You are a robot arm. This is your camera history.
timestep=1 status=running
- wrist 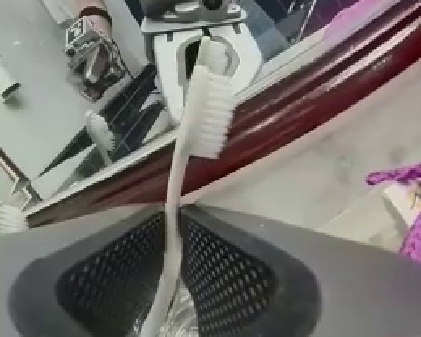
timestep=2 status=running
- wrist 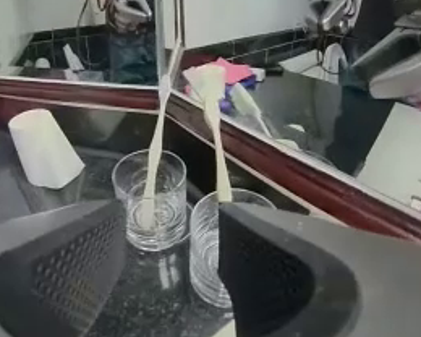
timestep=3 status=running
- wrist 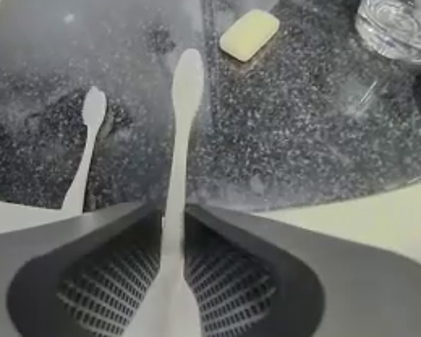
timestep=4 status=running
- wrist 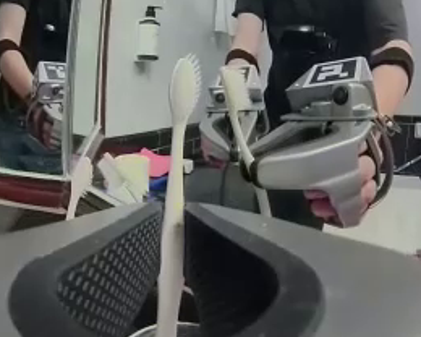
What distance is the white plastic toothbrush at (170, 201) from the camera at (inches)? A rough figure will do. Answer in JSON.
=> {"result_in": 5}
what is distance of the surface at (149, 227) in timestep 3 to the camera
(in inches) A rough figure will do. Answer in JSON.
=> {"result_in": 4}
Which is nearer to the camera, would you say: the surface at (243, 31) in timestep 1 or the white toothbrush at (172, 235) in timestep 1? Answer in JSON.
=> {"result": "white toothbrush at (172, 235) in timestep 1"}
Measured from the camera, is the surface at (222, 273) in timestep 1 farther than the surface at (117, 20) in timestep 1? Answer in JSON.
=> {"result": false}
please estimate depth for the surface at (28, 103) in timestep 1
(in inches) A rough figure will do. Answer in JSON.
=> {"result_in": 24}
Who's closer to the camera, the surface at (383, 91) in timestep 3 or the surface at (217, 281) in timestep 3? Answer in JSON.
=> {"result": "surface at (217, 281) in timestep 3"}
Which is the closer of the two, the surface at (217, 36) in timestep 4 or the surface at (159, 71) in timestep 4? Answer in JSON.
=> {"result": "surface at (159, 71) in timestep 4"}
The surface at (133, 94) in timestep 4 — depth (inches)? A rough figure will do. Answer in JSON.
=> {"result_in": 27}
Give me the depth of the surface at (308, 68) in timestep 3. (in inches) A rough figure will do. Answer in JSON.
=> {"result_in": 7}
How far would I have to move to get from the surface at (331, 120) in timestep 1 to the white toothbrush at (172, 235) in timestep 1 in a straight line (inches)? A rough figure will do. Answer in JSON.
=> {"result_in": 4}
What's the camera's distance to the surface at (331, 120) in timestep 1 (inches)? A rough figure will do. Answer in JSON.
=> {"result_in": 5}
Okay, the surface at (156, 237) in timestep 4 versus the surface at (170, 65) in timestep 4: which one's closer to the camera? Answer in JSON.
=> {"result": "surface at (156, 237) in timestep 4"}
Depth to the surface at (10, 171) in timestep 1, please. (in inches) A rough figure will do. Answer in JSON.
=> {"result_in": 19}
